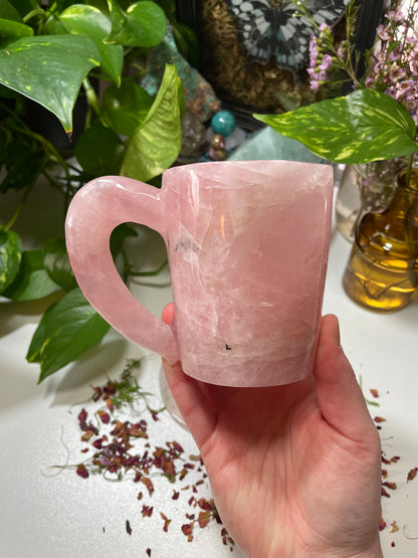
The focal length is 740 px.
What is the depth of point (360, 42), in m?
0.586
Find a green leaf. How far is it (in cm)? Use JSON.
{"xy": [157, 133], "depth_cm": 46.8}
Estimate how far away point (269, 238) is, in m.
0.316
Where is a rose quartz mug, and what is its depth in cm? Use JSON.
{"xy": [217, 263], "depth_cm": 32.1}
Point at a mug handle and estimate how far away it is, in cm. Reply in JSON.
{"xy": [99, 262], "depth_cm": 34.3}
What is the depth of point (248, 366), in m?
0.332
